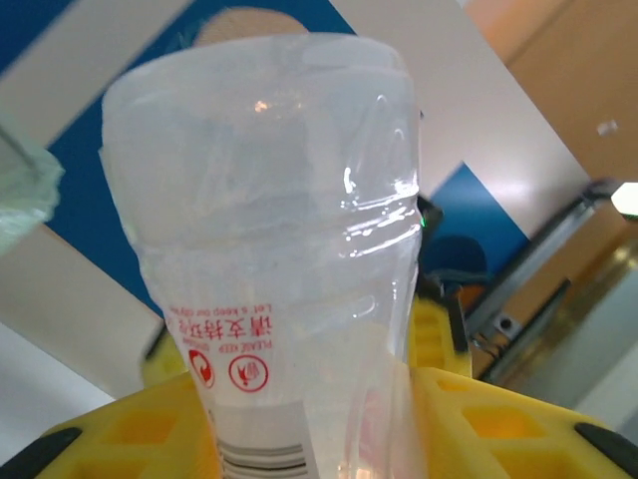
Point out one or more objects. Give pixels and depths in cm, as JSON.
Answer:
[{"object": "bottle", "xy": [280, 250], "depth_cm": 6.5}]

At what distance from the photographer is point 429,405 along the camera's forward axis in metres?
0.07

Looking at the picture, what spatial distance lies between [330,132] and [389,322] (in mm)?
37

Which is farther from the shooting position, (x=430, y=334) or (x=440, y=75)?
(x=440, y=75)

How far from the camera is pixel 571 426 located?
0.06 m

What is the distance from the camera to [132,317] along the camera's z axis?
70.5 centimetres

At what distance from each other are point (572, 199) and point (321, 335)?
0.93 meters

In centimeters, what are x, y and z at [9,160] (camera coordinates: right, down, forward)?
(-32.0, -8.1, 40.0)

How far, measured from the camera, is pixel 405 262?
7.8 centimetres

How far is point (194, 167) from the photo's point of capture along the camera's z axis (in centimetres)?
6.5

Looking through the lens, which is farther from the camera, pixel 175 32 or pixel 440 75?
pixel 440 75

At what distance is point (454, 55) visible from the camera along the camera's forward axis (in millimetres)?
728

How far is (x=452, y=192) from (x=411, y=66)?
24.9 cm

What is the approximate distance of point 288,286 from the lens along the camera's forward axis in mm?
64

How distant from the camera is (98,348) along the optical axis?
704 millimetres

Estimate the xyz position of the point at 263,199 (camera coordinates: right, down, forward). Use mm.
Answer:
(-9, -7, 65)

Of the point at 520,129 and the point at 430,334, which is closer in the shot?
the point at 430,334

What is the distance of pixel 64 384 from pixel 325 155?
693 mm
